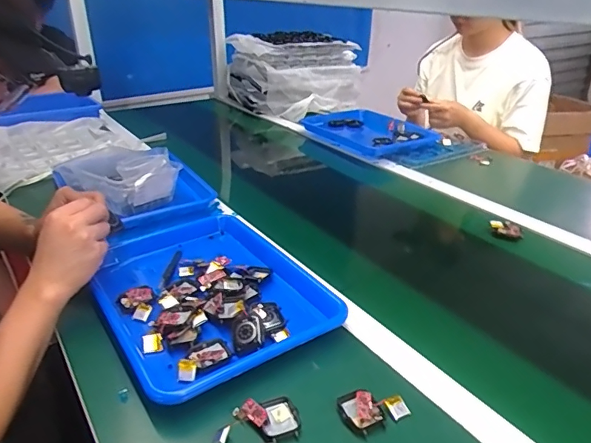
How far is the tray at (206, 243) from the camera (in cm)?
64.2
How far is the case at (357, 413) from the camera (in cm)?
47.6
